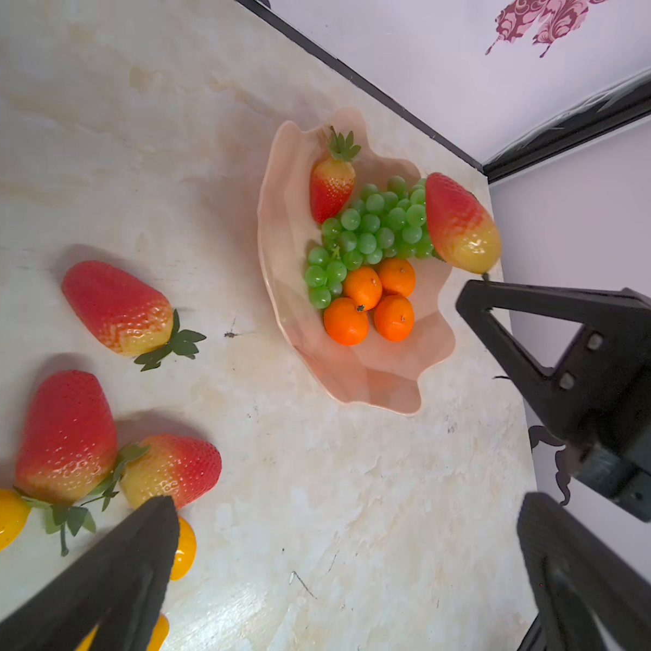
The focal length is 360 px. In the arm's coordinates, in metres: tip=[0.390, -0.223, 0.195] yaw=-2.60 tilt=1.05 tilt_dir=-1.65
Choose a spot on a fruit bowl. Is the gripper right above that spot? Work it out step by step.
Fruit bowl: pixel (374, 371)
Spot straight below the gripper: (147, 478)
Offset right in the image ~ 0.183 m
Offset up in the image ~ 0.074 m
Image right, in the arm's axes = (cos(yaw), sin(yaw)) = (cos(-2.60), sin(-2.60)) = (-0.857, -0.516)
Image up, in the arm's axes = (-sin(yaw), cos(yaw)) = (0.516, -0.857)
Move = offset right * image right + offset up * image up = 0.183 * (-0.857, -0.516) + 0.074 * (0.516, -0.857) = (-0.119, -0.158) m
Target = tip + move = (0.390, -0.223) + (-0.119, -0.158) = (0.271, -0.381) m
Distance to move = sqrt((-0.119)**2 + (-0.158)**2) = 0.198 m
Lined up (within 0.02 m)? 0.198 >= 0.02, so no
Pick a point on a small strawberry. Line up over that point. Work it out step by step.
Small strawberry: pixel (178, 468)
Spot straight below the gripper: (147, 478)
Offset right in the image ~ 0.015 m
Offset up in the image ~ 0.004 m
Image right, in the arm's axes = (cos(yaw), sin(yaw)) = (cos(-2.60), sin(-2.60)) = (-0.857, -0.516)
Image up, in the arm's axes = (-sin(yaw), cos(yaw)) = (0.516, -0.857)
Move = offset right * image right + offset up * image up = 0.015 * (-0.857, -0.516) + 0.004 * (0.516, -0.857) = (-0.011, -0.011) m
Target = tip + move = (0.390, -0.223) + (-0.011, -0.011) = (0.379, -0.234) m
Distance to move = sqrt((-0.011)**2 + (-0.011)**2) = 0.016 m
Already lined up (within 0.02 m)? 0.016 < 0.02, so yes
